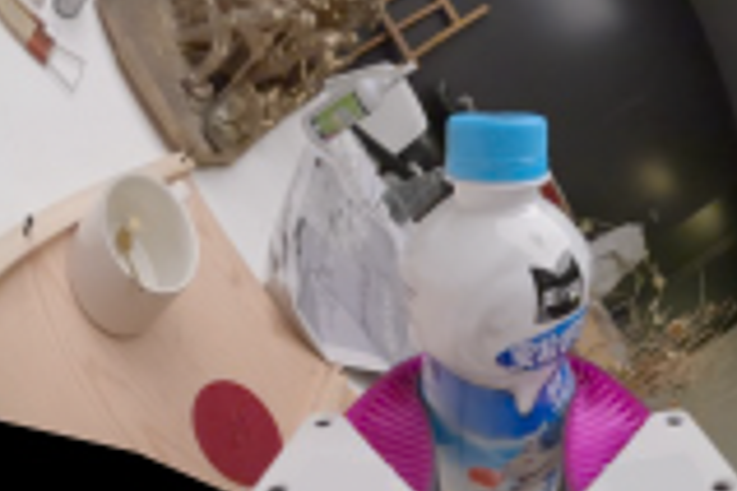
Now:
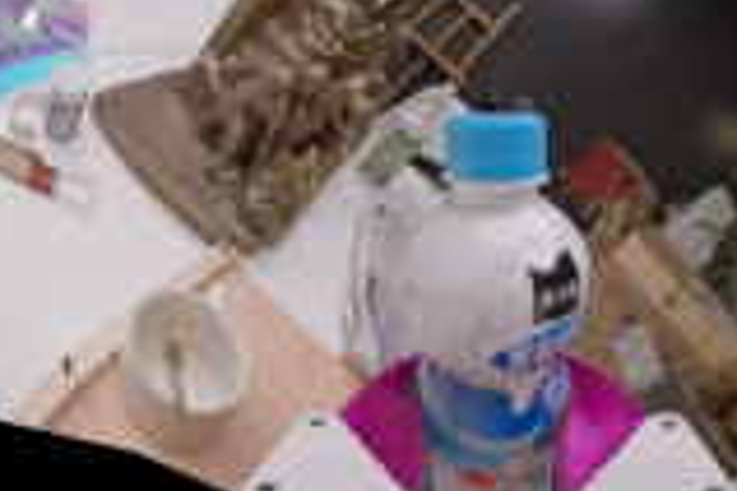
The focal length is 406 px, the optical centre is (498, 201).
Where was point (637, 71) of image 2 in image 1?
[583, 98]
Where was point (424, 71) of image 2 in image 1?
[380, 46]
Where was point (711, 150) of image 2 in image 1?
[636, 188]
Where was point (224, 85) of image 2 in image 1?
[217, 8]
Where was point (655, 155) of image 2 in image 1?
[580, 180]
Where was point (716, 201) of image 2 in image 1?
[629, 237]
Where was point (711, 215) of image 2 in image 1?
[621, 249]
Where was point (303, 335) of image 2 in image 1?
[234, 256]
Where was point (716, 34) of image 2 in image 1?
[668, 81]
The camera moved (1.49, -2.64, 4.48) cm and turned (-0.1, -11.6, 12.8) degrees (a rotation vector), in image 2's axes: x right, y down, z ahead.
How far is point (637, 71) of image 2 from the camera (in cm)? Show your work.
In image 1: (583, 98)
Lens distortion: too large to triangulate
Estimated depth: about 228.1 cm
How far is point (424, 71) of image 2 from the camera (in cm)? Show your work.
In image 1: (380, 46)
Lens distortion: too large to triangulate
Estimated depth: about 227.2 cm
